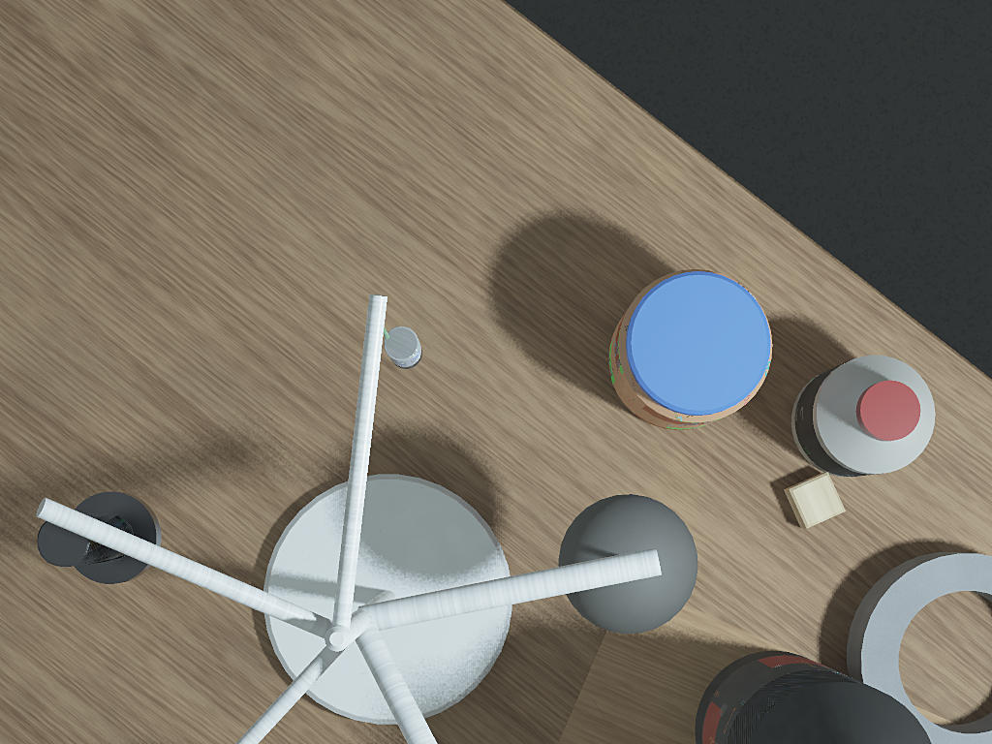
### Looking at this photo, what's the depth of the bottle near <863, 418>?
Approximately 108.6 cm

### Figure out whether the bolt near <88, 550> or the cube near <814, 500> is nearer the camera.
The bolt

### which one is more distant the ball near <628, 534> or the surface at <291, 645>
The surface at <291, 645>

